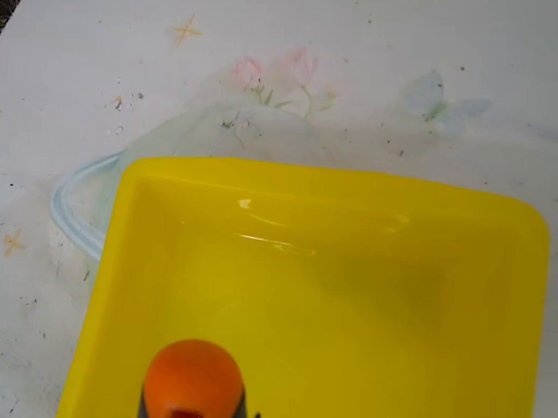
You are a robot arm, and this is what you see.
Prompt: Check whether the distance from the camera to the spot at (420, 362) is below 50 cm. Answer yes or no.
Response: Yes

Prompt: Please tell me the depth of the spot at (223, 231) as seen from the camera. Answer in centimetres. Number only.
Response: 23.5

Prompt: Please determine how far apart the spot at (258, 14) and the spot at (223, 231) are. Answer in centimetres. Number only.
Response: 17.0

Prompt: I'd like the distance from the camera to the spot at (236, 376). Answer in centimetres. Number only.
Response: 7.3

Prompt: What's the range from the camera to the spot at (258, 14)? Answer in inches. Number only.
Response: 11.9

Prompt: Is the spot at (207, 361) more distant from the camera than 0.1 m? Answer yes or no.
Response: No

